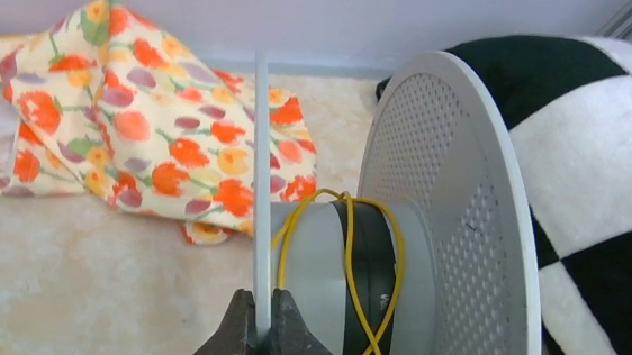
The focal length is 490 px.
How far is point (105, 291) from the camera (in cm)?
42.9
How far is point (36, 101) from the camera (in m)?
0.457
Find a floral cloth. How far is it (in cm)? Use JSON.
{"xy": [105, 117], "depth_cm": 42.5}
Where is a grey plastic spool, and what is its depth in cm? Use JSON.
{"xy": [439, 164], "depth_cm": 16.7}
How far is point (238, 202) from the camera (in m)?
0.443
